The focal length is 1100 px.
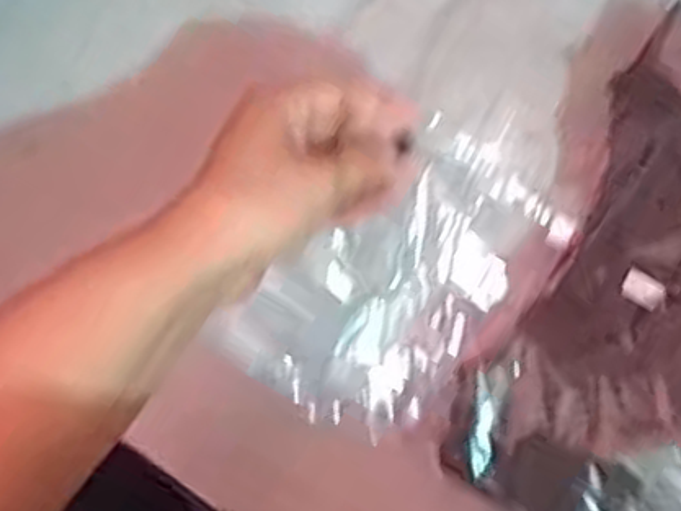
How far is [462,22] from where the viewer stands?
1.836 feet

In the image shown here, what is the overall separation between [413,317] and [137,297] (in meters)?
0.137

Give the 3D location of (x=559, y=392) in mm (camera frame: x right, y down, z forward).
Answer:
(100, 63, 494)

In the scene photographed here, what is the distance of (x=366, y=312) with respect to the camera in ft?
1.708

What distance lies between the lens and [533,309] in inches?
20.16

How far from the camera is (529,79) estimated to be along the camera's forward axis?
0.542 metres

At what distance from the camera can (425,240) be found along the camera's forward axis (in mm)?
519

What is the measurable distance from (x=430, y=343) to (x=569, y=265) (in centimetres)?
7.6

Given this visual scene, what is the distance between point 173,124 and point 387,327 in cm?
18.0

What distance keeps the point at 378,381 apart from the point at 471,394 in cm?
4.5

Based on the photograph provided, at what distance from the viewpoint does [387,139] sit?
513 mm

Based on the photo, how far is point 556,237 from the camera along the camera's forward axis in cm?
52.4

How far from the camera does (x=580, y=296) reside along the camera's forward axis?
0.512m

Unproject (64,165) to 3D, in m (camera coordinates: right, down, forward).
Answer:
(-0.138, -0.046, 0.615)

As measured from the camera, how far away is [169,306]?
44.8 cm

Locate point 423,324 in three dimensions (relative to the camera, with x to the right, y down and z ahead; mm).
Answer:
(40, 32, 523)

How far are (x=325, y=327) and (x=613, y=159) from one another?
16.2cm
